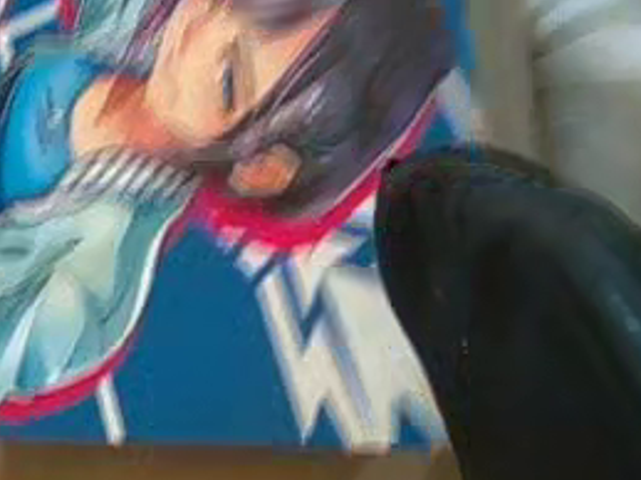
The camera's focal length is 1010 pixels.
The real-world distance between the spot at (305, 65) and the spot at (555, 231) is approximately 2.6 inches.
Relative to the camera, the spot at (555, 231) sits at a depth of 2.9 inches.
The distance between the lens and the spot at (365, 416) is 4.8 inches.
